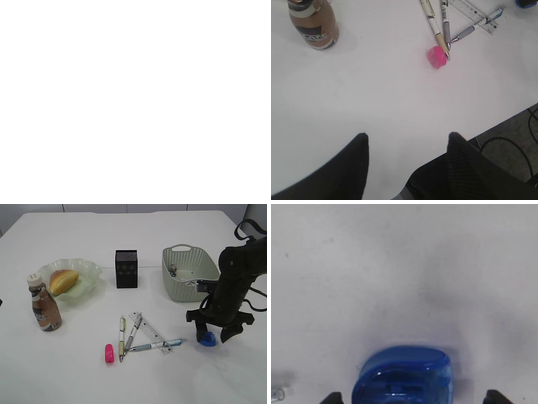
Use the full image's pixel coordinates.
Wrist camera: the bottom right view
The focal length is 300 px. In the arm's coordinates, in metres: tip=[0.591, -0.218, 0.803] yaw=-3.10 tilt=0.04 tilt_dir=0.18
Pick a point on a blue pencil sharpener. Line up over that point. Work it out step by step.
Blue pencil sharpener: at (403, 392)
Where the gripper would land: (411, 399)
Error right in the picture ≈ -0.003 m
Error up in the picture ≈ 0.005 m
Picture right, in the arm's axes = (cos(yaw), sin(yaw)) = (cos(-3.10), sin(-3.10)) = (-0.999, -0.042)
Picture up, in the arm's axes = (-sin(yaw), cos(yaw)) = (0.042, -0.999)
Move = error right · picture right + error up · picture up = -0.003 · (-0.999, -0.042) + 0.005 · (0.042, -0.999) = (0.003, -0.005) m
Goal = tip + move = (0.591, -0.218) + (0.003, -0.005) = (0.594, -0.223) m
Distance to move = √(0.003² + (-0.005)²) = 0.006 m
Lined up before moving (within 0.02 m)? 0.006 < 0.02, so yes
